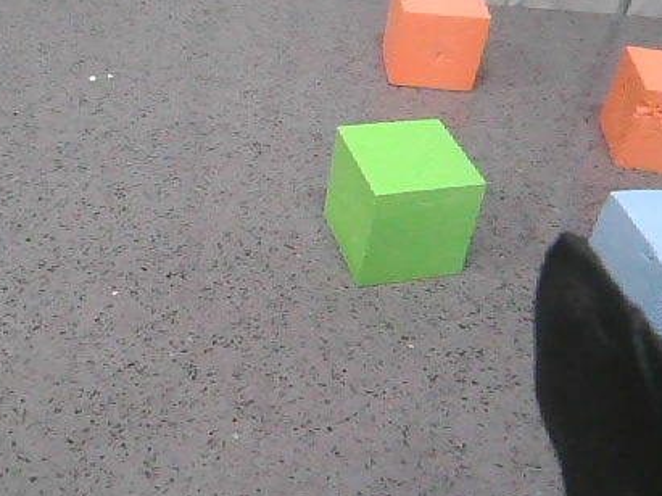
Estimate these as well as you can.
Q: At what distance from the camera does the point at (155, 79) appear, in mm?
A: 546 millimeters.
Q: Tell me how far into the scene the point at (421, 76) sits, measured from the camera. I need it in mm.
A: 572 millimeters.
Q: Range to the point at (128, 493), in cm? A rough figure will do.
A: 32 centimeters.
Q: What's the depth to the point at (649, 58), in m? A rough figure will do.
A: 0.52 meters.
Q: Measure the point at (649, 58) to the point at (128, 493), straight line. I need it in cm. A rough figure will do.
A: 41 centimeters.
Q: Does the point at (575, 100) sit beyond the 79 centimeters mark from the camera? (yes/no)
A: No.
